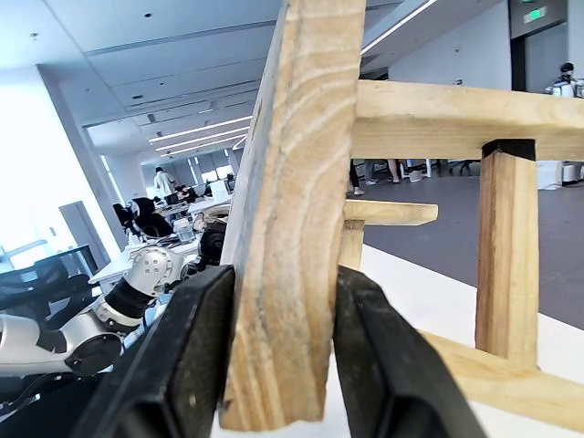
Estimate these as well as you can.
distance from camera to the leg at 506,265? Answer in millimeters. Approx. 117 mm.
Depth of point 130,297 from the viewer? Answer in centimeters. Approx. 40.0 cm.
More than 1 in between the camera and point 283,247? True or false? True.
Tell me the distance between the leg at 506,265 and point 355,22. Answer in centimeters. Approx. 11.0 cm.
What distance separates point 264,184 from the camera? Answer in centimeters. Approx. 7.7 cm.
